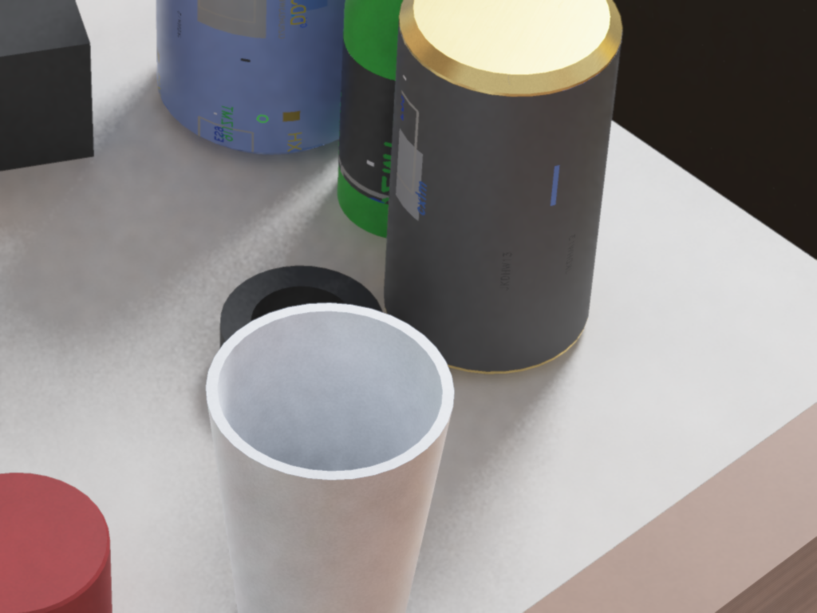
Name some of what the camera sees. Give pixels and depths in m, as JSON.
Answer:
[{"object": "can", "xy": [499, 175], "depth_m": 0.930}]

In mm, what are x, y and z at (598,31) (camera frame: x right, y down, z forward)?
(56, -81, 925)

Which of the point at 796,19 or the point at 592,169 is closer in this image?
the point at 592,169

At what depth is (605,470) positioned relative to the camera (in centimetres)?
96.5

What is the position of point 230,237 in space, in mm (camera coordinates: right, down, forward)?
(-58, -23, 1033)

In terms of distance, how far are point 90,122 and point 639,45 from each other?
19.38 inches

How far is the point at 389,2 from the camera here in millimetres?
978

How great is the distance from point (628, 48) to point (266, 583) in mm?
672

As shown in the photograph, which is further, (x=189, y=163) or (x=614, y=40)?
(x=189, y=163)

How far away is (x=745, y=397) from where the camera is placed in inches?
39.01

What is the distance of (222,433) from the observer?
2.738 feet

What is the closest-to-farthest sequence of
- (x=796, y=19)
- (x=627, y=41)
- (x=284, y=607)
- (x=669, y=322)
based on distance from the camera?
(x=284, y=607)
(x=669, y=322)
(x=796, y=19)
(x=627, y=41)

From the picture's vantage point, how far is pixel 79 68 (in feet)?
3.383

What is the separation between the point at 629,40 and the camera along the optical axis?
1491 millimetres

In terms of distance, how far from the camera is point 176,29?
1038 millimetres

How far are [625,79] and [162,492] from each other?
60.7cm

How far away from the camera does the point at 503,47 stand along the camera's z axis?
3.009 ft

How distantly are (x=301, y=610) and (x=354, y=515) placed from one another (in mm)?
46
